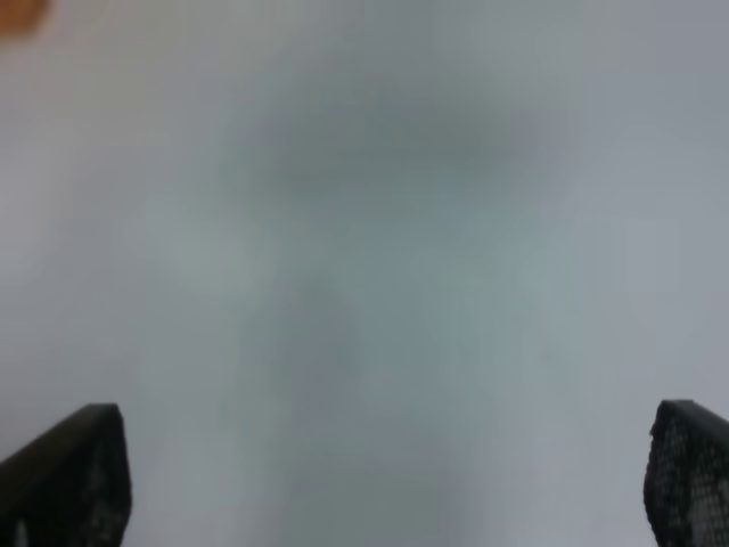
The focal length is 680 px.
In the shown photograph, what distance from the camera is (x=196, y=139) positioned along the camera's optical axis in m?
0.395

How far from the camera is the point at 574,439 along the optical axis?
1.088 ft

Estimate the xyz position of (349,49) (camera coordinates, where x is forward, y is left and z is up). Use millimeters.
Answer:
(413, 8, 137)

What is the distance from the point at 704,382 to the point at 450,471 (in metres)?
0.132

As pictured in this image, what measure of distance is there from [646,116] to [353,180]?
169mm

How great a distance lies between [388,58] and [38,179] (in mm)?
213

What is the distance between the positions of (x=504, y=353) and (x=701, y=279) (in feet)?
0.360

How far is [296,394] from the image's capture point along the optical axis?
344 mm

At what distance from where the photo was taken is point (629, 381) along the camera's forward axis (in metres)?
0.339

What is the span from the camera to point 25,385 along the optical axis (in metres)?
0.353

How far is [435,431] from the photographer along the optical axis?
13.19 inches

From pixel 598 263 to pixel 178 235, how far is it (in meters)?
0.225

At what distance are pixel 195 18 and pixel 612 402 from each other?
0.326 meters

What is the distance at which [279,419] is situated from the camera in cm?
34.1

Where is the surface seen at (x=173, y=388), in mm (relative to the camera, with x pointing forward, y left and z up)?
(350, 95, -56)

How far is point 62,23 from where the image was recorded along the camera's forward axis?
42.7 cm

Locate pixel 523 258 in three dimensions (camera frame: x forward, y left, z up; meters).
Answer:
(0.364, -0.085, 0.011)

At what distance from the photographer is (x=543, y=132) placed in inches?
15.34
